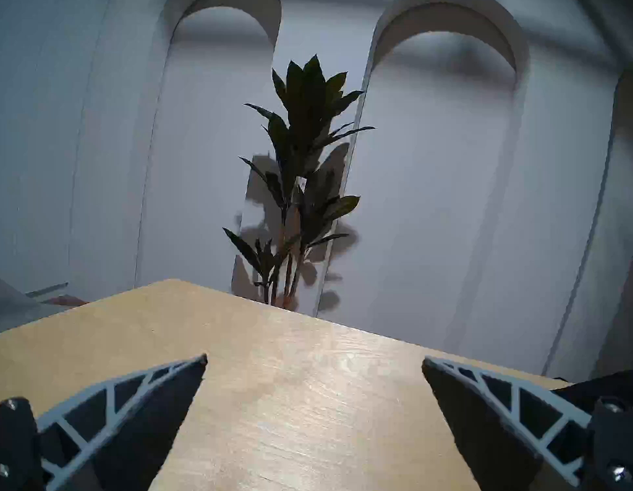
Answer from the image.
Between point [38, 266] and point [192, 467], the more distant from the lens is point [38, 266].
Looking through the camera, point [495, 162] is about 167 cm away.
The real-world distance between point [192, 467] and point [10, 309] is approximately 196 cm.
Along the camera's viewing axis, point [315, 43] is 161 cm out.
Relative to the camera, point [180, 131] sits at a depth of 198 cm.
Straight-line distance, point [315, 43] to point [180, 131]: 98 cm.
As the crow flies, point [495, 162] to point [561, 49] is 68 cm.
